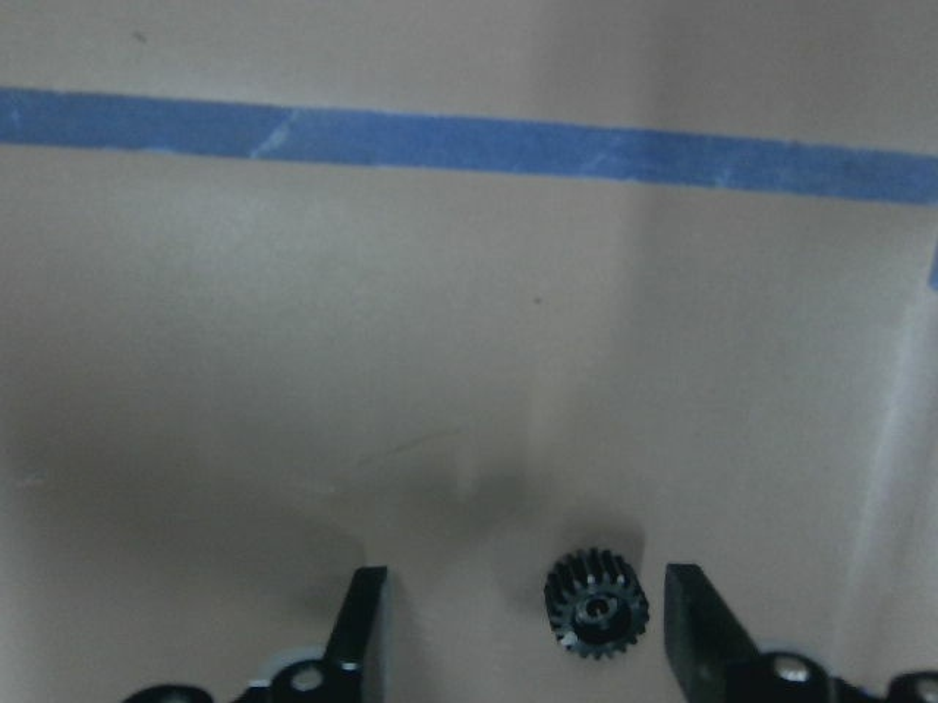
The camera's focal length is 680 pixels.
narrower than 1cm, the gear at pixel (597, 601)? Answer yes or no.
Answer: no
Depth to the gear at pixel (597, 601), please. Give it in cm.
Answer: It's roughly 15.0cm from the lens.
